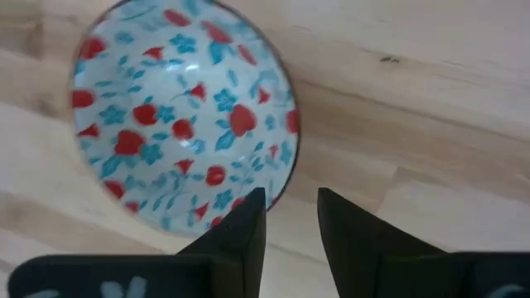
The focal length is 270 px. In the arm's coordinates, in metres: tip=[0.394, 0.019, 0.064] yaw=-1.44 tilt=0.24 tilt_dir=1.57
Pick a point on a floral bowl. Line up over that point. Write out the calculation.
Floral bowl: pixel (186, 114)
Where the gripper would land: (308, 143)
Gap right in the picture ≈ -0.078 m
Gap up in the picture ≈ 0.018 m
Picture right, in the arm's axes = (cos(yaw), sin(yaw)) = (cos(-1.44), sin(-1.44)) = (0.130, -0.991)
Picture up, in the arm's axes = (-sin(yaw), cos(yaw)) = (0.991, 0.130)
Move = gap right · picture right + gap up · picture up = -0.078 · (0.130, -0.991) + 0.018 · (0.991, 0.130) = (0.008, 0.080) m
New position = tip + move = (0.394, 0.019) + (0.008, 0.080) = (0.402, 0.099) m
Distance to move = √(0.008² + 0.080²) = 0.080 m
Lined up to begin with (within 0.02 m)? 0.080 ≥ 0.02, so no
